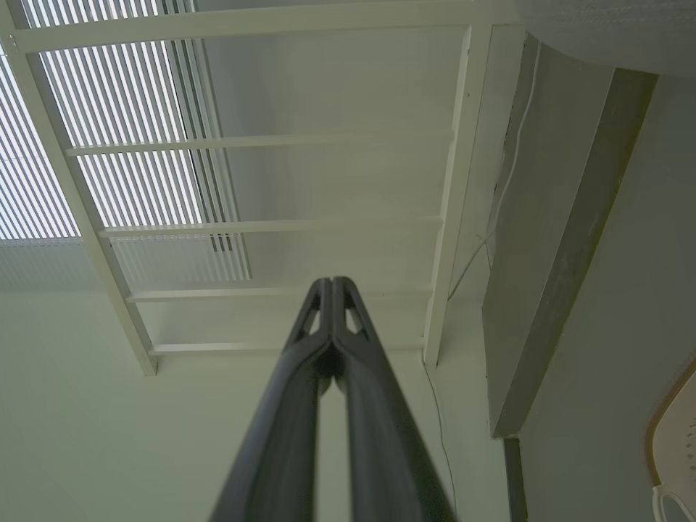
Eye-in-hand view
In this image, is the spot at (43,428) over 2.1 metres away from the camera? no
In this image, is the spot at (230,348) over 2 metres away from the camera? no
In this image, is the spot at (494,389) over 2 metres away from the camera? no
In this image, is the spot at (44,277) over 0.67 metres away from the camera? yes
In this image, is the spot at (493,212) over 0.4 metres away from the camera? yes
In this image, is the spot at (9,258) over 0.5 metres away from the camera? yes
